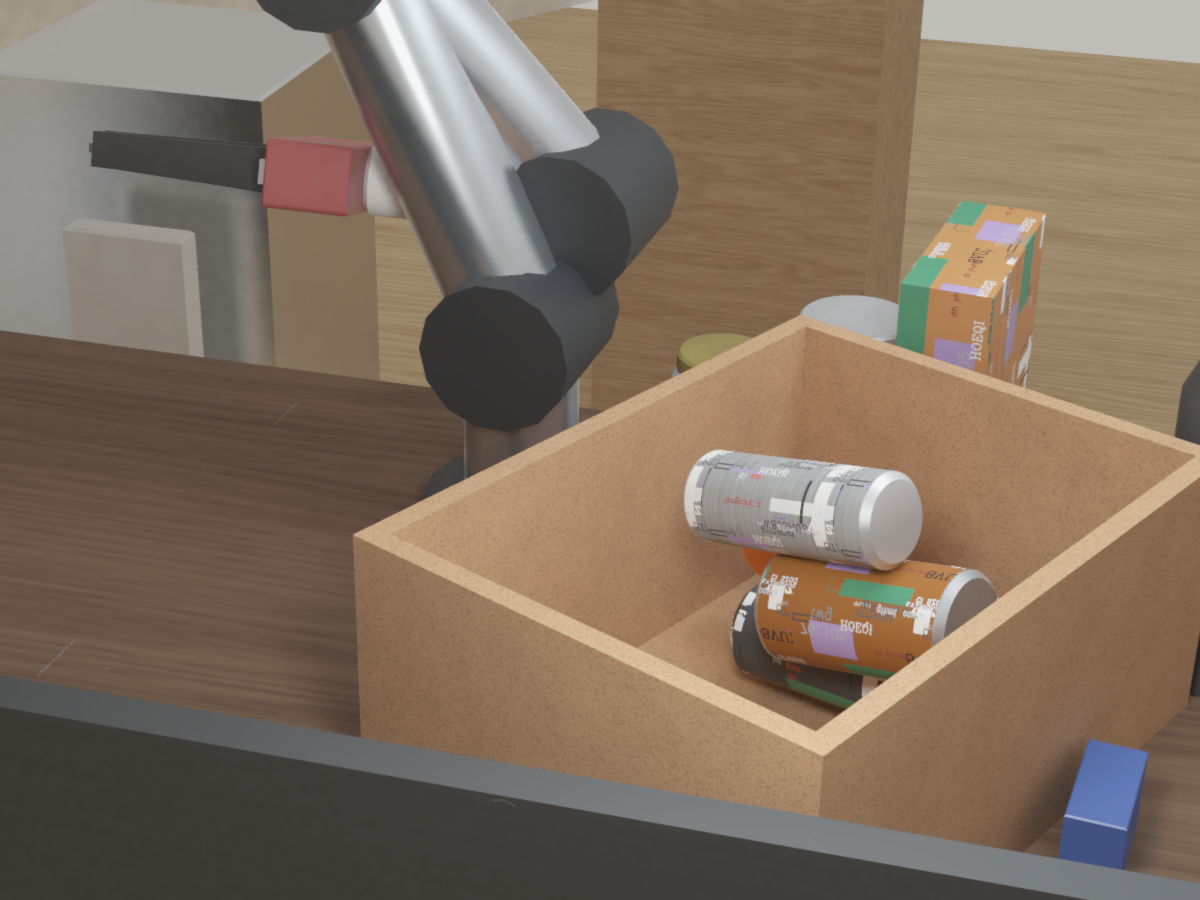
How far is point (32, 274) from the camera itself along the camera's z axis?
2569 mm

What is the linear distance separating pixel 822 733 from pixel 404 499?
0.610 metres

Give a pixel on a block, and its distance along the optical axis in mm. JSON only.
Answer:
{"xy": [1104, 806], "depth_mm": 1117}

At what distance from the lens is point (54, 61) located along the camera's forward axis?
2498 mm

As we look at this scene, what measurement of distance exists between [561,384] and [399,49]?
0.757 ft

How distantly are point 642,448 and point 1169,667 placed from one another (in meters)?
0.334

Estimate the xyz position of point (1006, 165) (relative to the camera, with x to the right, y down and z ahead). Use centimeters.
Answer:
(91.4, -63.9, 479.3)

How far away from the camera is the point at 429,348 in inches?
53.95

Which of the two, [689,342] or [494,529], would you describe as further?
[689,342]

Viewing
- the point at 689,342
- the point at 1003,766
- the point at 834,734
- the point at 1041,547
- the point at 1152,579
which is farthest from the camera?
the point at 689,342

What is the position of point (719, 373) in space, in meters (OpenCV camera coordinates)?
(0.073, -0.047, 1.311)

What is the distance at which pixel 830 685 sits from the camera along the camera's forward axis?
122.3 centimetres

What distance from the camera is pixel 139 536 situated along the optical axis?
1.457 meters

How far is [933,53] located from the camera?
219.92 inches

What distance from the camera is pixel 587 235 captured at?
138.0 centimetres

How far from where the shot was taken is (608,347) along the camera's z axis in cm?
342.0

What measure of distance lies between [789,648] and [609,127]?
417mm

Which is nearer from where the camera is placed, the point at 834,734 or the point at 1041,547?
the point at 834,734
